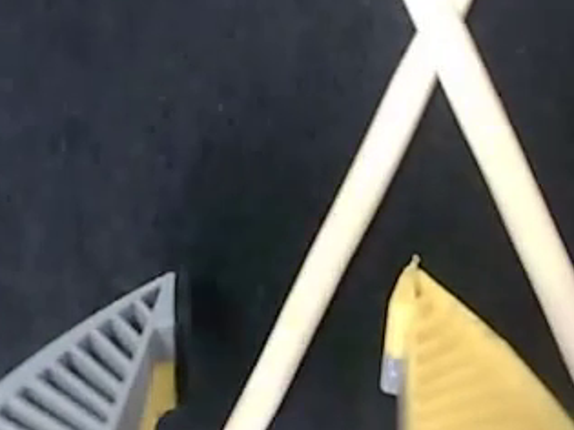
As the crow flies, the surface at [367, 206] to the surface at [44, 181] is 5 centimeters.
The camera's distance to the surface at [354, 15] comes out to 12 centimeters.
The surface at [327, 10] and the surface at [451, 210] sit about 4 centimeters from each other.
The surface at [327, 10] has a depth from the camera of 12 centimeters.
Looking through the camera, the surface at [451, 210] is about 13 centimeters away.
Straight-line distance, the surface at [354, 15] to the surface at [19, 212]: 6 centimeters.
